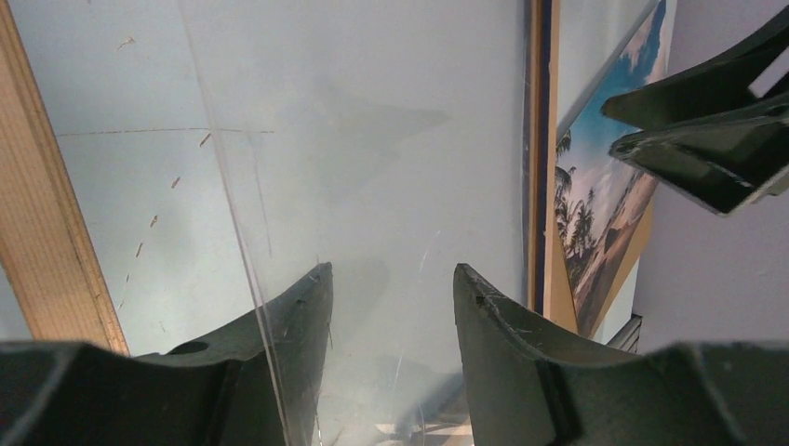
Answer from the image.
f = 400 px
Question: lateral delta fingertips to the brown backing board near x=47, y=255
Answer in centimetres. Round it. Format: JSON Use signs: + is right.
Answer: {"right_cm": -10}

